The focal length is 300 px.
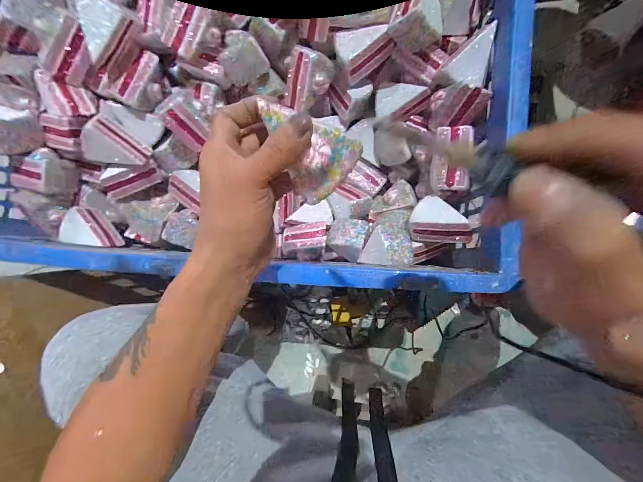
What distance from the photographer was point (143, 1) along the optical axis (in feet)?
1.52

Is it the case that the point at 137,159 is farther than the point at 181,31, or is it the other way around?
the point at 137,159

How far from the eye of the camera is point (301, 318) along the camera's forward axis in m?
0.79

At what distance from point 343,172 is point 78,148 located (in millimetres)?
457

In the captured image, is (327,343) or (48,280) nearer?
(48,280)

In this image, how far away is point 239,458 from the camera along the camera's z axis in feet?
1.04

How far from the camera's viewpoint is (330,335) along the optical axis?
77.3 centimetres

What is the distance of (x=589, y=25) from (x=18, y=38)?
3.815ft

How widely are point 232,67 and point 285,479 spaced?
1.869 ft

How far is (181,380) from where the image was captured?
22.4 centimetres

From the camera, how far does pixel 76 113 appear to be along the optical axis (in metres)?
0.45

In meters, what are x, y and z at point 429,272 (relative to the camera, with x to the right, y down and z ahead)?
(0.131, 0.039, 0.358)

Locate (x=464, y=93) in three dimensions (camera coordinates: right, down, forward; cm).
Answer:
(19.7, -20.4, 40.7)

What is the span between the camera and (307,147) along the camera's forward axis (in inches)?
8.50

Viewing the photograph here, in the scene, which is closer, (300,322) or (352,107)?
(352,107)

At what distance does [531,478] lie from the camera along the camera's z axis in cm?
29.3

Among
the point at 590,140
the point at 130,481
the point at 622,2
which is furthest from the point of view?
the point at 622,2

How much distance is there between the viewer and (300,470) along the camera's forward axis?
342mm

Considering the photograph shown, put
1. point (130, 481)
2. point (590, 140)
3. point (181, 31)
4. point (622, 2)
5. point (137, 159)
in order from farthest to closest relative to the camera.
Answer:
point (622, 2)
point (137, 159)
point (181, 31)
point (130, 481)
point (590, 140)

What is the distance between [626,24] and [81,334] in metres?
1.10

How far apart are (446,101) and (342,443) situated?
1.613ft

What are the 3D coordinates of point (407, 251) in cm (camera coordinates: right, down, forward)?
(13.3, 1.7, 45.6)

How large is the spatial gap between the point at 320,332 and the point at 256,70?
60.8 cm
